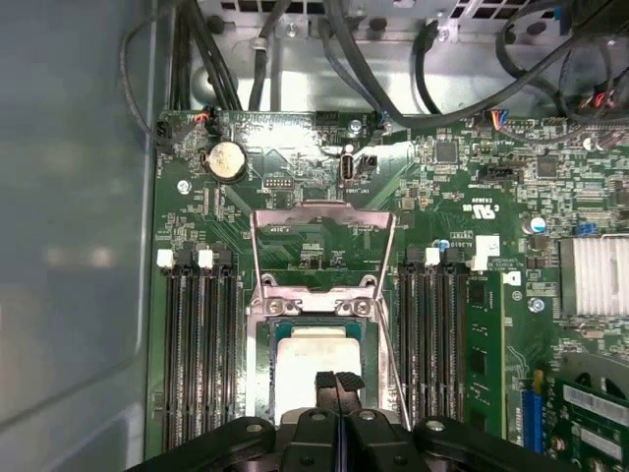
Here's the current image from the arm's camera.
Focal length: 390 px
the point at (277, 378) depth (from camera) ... 200 millimetres
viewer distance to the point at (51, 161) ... 129 millimetres
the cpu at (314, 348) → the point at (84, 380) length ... 104 millimetres
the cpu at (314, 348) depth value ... 201 millimetres
